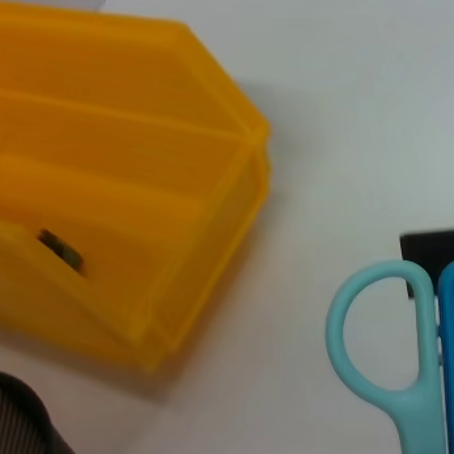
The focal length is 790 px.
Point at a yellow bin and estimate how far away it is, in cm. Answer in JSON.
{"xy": [13, 122], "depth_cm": 49.0}
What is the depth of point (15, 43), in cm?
43.6
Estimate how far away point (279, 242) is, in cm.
43.5
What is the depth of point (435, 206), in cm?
43.1
